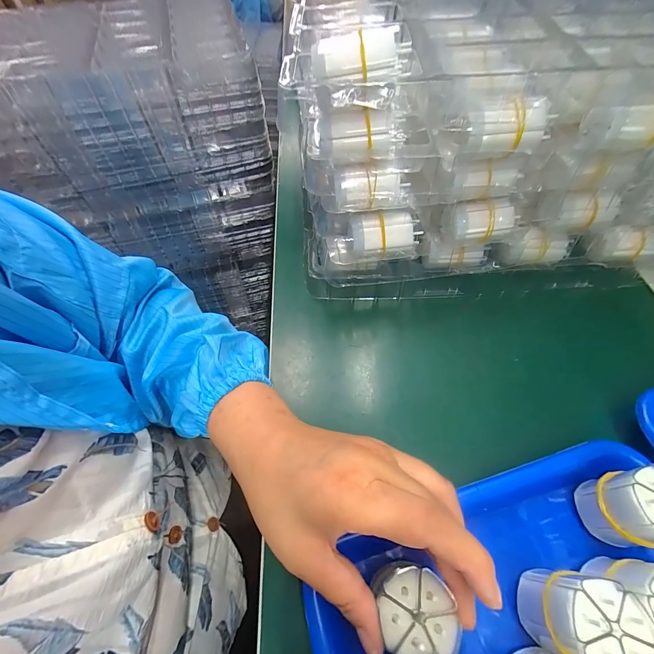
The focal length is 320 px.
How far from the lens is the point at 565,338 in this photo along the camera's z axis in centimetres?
34.7

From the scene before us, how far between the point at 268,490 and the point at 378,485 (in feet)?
0.205

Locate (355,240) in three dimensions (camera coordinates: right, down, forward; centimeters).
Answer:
(2.5, -7.6, 28.6)

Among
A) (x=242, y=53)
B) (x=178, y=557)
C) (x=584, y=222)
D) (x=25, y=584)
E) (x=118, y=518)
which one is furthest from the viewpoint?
(x=242, y=53)

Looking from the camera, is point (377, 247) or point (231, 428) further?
point (377, 247)

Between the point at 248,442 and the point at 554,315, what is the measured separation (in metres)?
0.337

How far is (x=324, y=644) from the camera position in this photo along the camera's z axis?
17.6cm

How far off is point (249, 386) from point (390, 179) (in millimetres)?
203

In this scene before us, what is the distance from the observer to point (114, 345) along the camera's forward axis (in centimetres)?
26.2

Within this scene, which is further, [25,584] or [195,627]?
[195,627]

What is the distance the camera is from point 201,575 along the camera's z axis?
0.914ft

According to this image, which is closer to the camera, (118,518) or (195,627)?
(118,518)

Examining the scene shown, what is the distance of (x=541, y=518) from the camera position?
0.748 feet

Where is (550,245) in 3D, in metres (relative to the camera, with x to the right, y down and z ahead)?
(0.224, -0.082, 0.324)

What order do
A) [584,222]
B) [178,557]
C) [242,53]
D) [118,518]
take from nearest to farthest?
[118,518] < [178,557] < [584,222] < [242,53]

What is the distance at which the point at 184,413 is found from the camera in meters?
0.238

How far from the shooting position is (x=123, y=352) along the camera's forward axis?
0.261m

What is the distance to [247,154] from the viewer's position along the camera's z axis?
20.36 inches

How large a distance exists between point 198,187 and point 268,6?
83.62 inches

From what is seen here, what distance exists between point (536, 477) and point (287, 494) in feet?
0.563

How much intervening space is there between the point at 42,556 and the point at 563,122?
462 millimetres

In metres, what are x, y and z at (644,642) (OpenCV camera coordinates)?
(0.145, 0.144, 0.148)

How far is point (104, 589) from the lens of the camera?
0.541 feet
